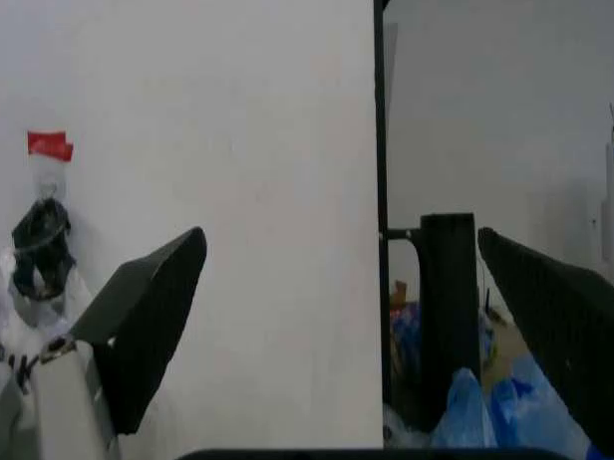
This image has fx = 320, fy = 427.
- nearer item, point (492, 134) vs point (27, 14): Point (27, 14).
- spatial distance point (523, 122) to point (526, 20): 0.62 m.
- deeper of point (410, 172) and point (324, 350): Point (410, 172).
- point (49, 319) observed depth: 0.43 m.
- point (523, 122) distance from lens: 2.32 m.
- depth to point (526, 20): 2.42 m.
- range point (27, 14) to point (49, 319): 0.33 m.
